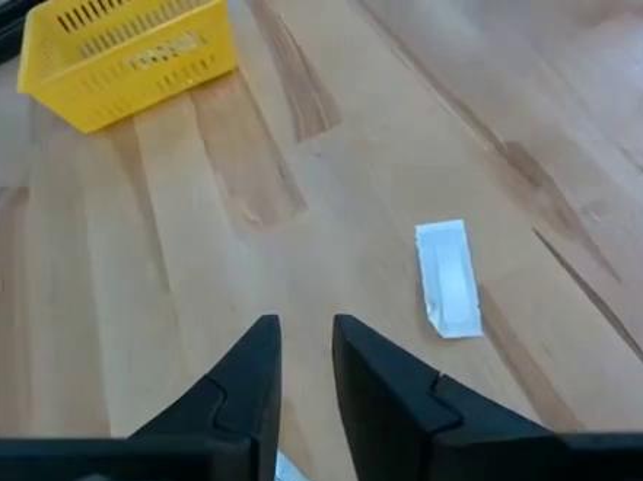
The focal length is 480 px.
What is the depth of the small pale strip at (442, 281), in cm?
21.2
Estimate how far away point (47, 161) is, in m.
0.358
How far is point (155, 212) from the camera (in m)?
0.295
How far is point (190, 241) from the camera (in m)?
0.275
